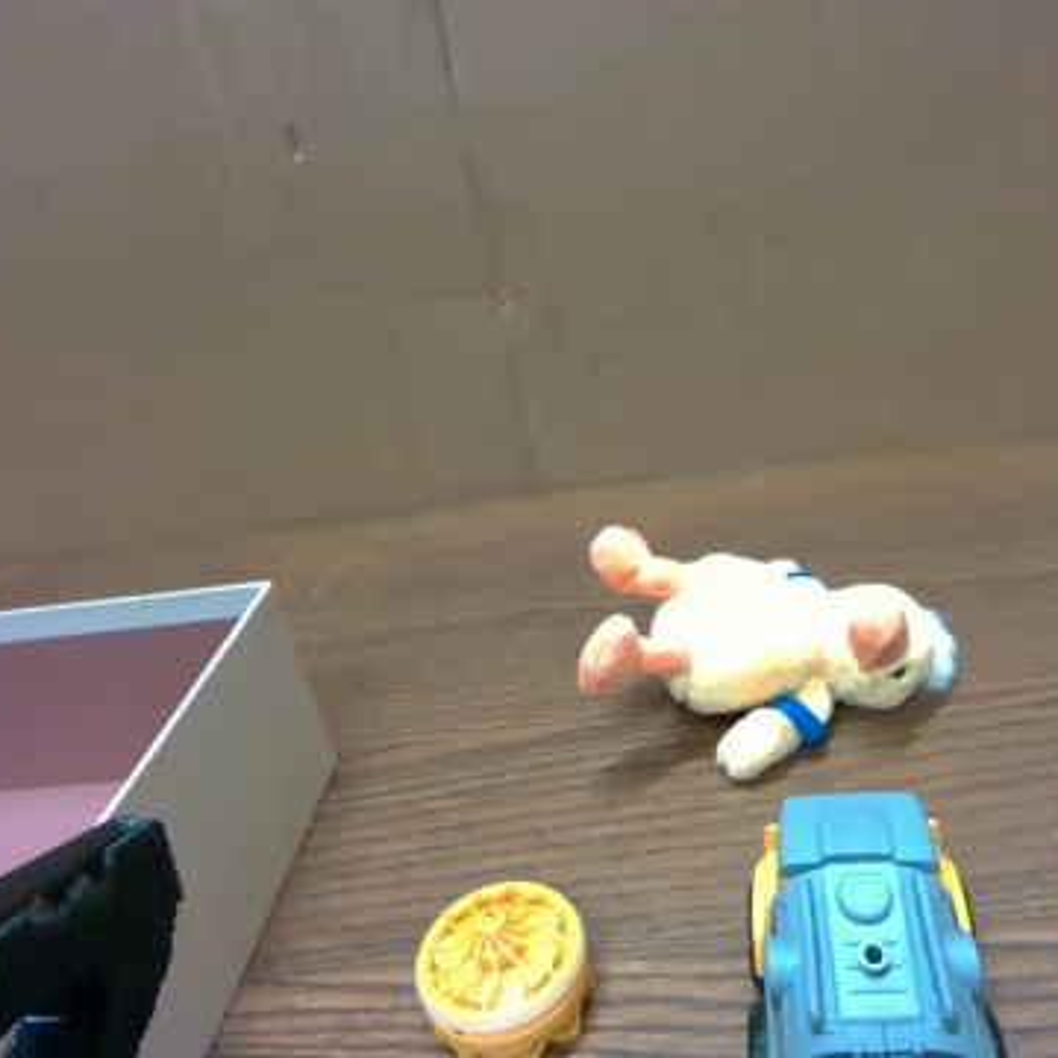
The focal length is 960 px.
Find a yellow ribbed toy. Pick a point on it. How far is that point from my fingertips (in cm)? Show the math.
Where the fingertips would meet: pixel (612, 875), depth ≈ 9.5 cm
Yellow ribbed toy: pixel (501, 971), depth ≈ 28.1 cm
Forward = object depth - fingertip depth = 28.1 - 9.5 = 18.6 cm
Right of the fingertips ≈ -3.3 cm
Down from the fingertips ≈ 9.7 cm
Straight-line distance = √(forward² + right² + down²) = √(18.6² + (-3.3)² + 9.7²) = 21.2 cm
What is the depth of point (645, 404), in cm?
60.3
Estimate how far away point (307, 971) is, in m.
0.320
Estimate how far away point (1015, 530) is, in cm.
50.9
